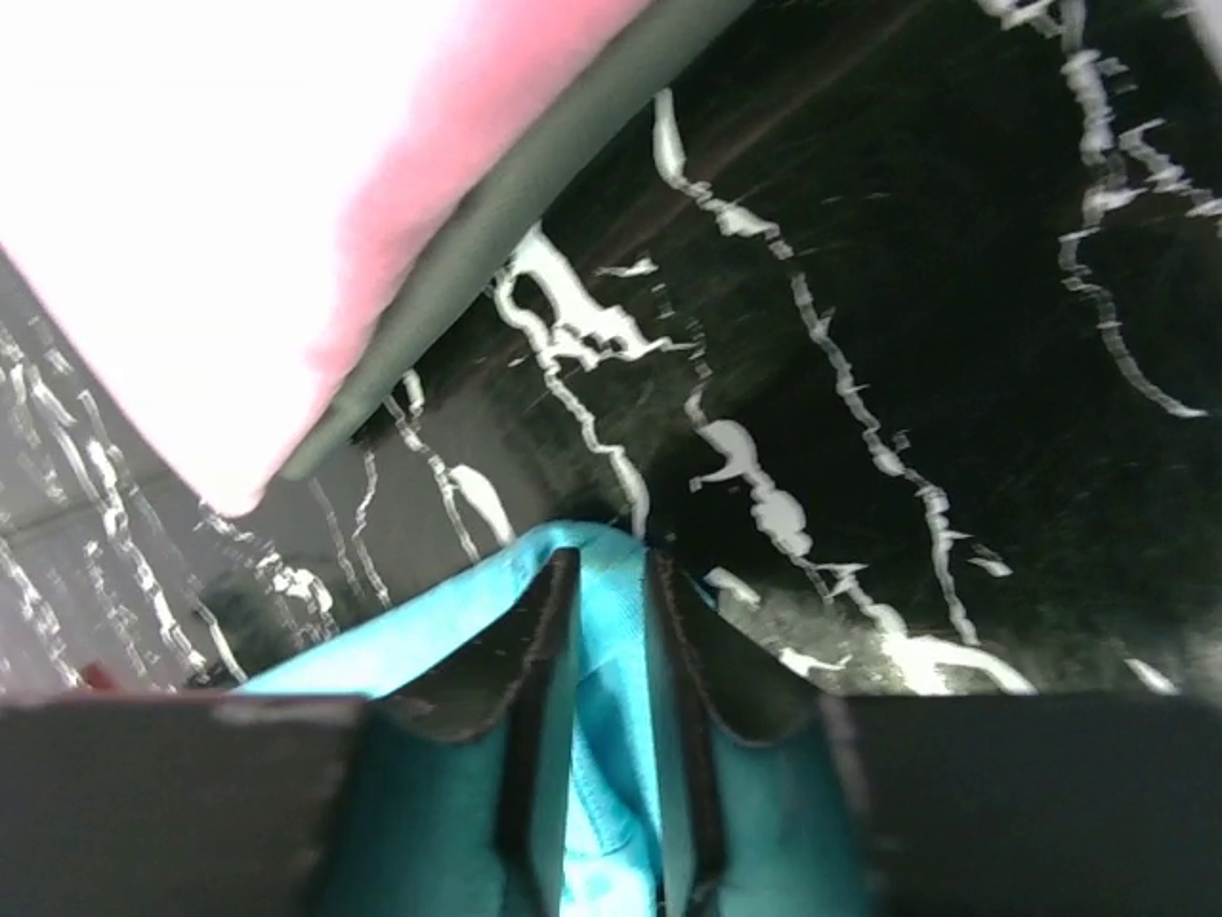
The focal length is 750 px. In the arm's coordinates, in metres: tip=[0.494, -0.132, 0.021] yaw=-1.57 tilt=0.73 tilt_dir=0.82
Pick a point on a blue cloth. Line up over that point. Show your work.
Blue cloth: at (613, 835)
Spot straight below the gripper: (617, 558)
Offset right in the picture ≈ 0.006 m
Offset up in the picture ≈ -0.062 m
Picture right, in the arm's axes = (cos(yaw), sin(yaw)) = (cos(-1.57), sin(-1.57)) = (0.001, -1.000)
Picture up, in the arm's axes = (-sin(yaw), cos(yaw)) = (1.000, 0.001)
Move = offset right · picture right + offset up · picture up = 0.006 · (0.001, -1.000) + (-0.062) · (1.000, 0.001) = (-0.062, -0.006) m
Target = tip + move = (0.494, -0.132) + (-0.062, -0.006) = (0.432, -0.138) m
Distance to move = √((-0.062)² + (-0.006)²) = 0.062 m
Lined up to begin with (within 0.02 m)? 0.062 ≥ 0.02, so no
